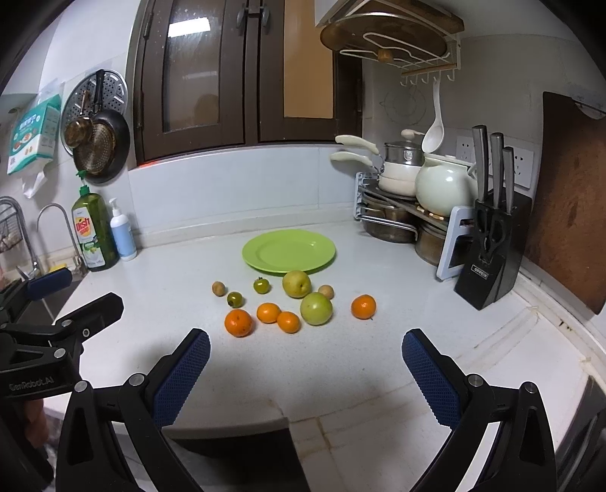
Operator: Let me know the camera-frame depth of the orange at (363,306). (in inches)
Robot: 14.0 in.
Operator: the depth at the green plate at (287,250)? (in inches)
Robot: 22.9 in.
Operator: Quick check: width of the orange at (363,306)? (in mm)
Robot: 40 mm.
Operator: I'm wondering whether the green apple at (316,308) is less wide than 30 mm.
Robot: No.
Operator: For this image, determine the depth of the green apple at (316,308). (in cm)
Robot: 34.0 cm.
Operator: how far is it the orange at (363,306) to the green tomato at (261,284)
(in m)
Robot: 0.187 m.
